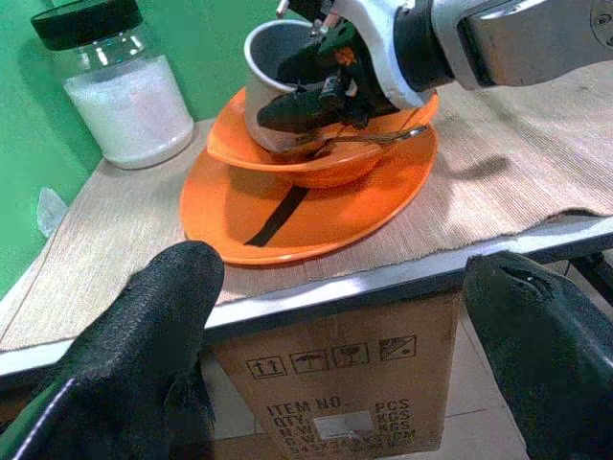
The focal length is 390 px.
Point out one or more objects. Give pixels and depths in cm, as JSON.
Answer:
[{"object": "cup", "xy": [278, 86], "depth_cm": 27.4}, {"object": "bowl", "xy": [316, 161], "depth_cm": 27.3}, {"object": "plate", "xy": [230, 207], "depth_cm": 32.7}, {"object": "spoon", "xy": [378, 138], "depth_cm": 26.3}]

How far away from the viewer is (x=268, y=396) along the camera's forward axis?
1.908 ft

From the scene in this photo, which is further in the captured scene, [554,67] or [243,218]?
[243,218]

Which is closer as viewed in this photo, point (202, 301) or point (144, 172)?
point (202, 301)

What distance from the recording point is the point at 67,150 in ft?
1.336

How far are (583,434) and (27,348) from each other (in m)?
0.315

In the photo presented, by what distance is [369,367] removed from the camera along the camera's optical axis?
54.5 cm

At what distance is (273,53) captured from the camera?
31.5 cm

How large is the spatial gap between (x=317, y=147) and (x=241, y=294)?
12.4 cm

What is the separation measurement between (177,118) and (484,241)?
0.346 metres

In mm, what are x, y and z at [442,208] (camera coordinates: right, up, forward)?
(96, 16, 285)

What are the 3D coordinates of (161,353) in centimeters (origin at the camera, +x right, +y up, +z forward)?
(-2.6, -2.1, 6.8)

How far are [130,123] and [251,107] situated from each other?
0.548ft

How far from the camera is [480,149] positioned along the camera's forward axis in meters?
0.332

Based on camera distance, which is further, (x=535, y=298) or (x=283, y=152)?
(x=283, y=152)

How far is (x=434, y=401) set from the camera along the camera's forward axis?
0.632 meters

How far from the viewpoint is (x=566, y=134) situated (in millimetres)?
327

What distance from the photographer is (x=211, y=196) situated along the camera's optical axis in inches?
13.37
